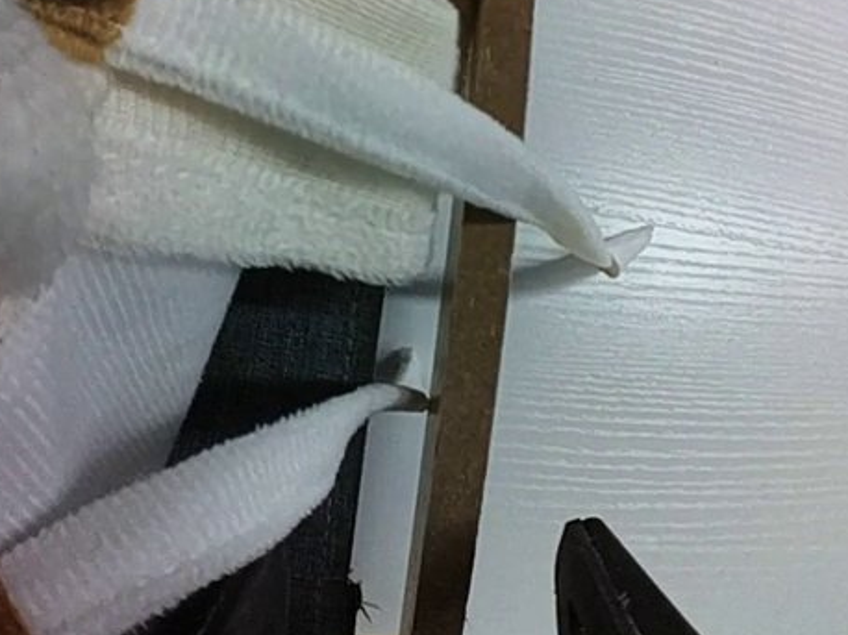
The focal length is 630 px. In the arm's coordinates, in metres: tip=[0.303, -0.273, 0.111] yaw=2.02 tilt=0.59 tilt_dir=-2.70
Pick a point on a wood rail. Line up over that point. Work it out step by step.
Wood rail: pixel (484, 352)
Where the gripper would land: (426, 553)
Error right in the picture: about 0.008 m
Error up in the picture: about 0.034 m
Picture right, in the arm's axes = (cos(yaw), sin(yaw)) = (cos(2.02), sin(2.02)) = (-0.434, 0.901)
Picture up, in the arm's axes = (-sin(yaw), cos(yaw)) = (-0.901, -0.434)
Move = error right * picture right + error up * picture up = 0.008 * (-0.434, 0.901) + 0.034 * (-0.901, -0.434) = (-0.034, -0.008) m
Goal = tip + move = (0.303, -0.273) + (-0.034, -0.008) = (0.269, -0.281) m
Length of the move = sqrt((-0.034)^2 + (-0.008)^2) = 0.035 m
Lined up already (within 0.02 m)? 0.035 >= 0.02, so no
